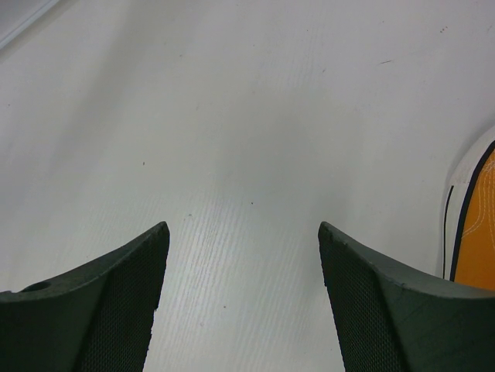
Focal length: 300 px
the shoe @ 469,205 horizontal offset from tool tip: right: 7.2 in
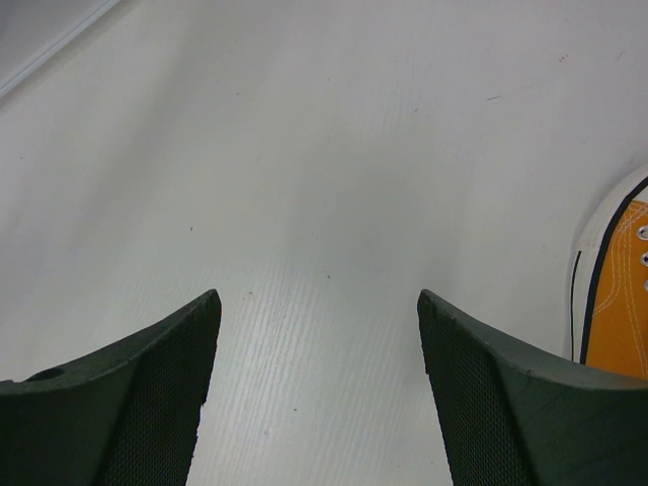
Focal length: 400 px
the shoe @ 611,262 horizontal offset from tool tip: right: 7.4 in
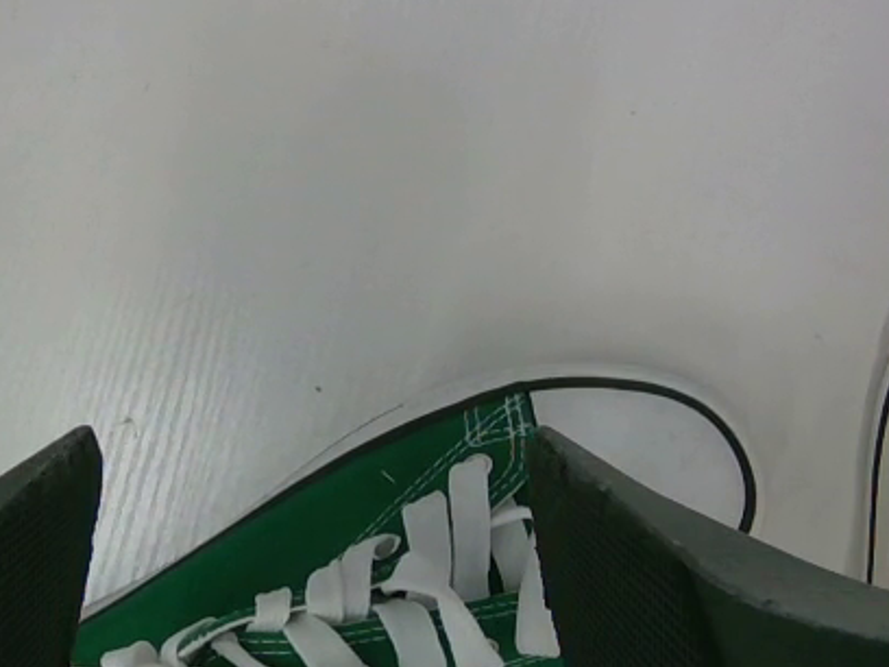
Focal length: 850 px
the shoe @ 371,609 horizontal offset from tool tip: right: 0.6 in
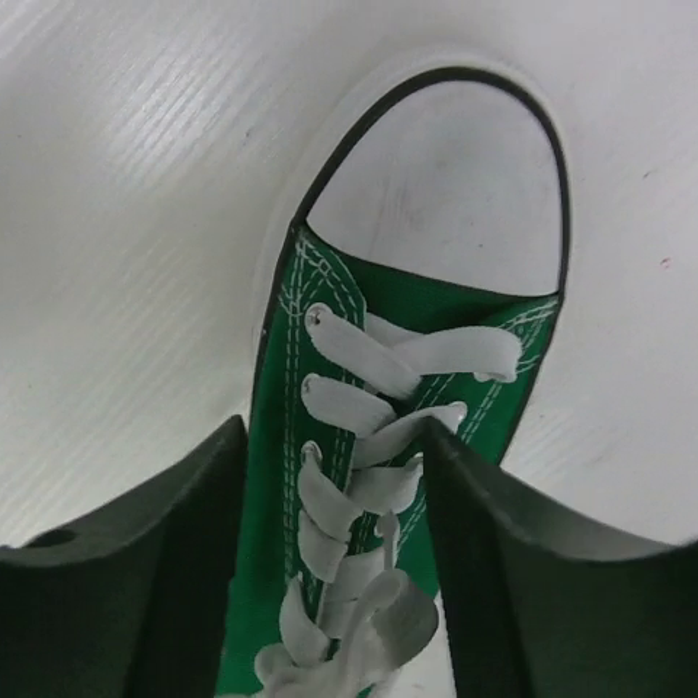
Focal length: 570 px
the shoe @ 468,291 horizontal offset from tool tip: right: 1.4 in
